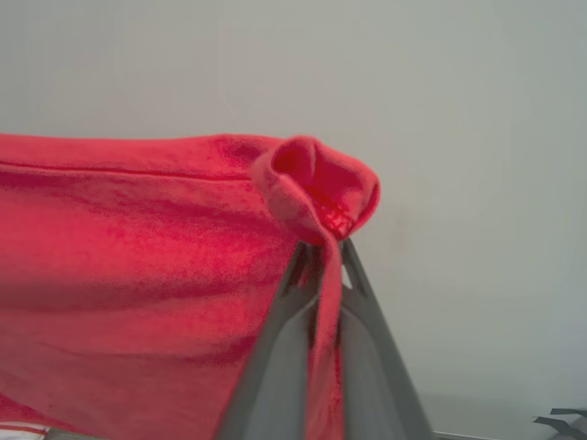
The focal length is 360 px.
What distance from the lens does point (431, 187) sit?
308 mm

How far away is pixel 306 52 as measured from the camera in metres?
0.253

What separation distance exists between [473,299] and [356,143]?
0.753 ft

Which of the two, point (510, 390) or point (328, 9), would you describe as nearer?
point (328, 9)

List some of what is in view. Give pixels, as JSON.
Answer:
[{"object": "garment", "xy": [60, 239]}]

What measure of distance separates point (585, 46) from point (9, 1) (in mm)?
404

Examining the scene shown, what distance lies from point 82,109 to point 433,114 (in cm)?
27.8

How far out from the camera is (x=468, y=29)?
0.766 ft

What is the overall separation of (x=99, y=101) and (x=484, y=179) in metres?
0.321

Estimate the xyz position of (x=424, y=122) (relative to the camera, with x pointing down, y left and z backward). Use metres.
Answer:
(-0.075, -0.101, -0.273)

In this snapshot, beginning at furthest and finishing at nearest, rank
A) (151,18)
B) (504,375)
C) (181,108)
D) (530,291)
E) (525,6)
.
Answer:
(504,375) > (530,291) > (181,108) > (151,18) > (525,6)

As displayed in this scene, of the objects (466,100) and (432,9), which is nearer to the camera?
(432,9)

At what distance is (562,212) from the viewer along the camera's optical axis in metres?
0.310

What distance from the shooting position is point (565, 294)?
14.58 inches

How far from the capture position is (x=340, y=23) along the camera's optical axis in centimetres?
24.1

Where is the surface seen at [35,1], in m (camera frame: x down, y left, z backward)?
(-0.154, 0.182, -0.252)

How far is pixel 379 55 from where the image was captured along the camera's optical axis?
0.249 m

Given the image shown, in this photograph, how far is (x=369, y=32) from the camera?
9.50 inches
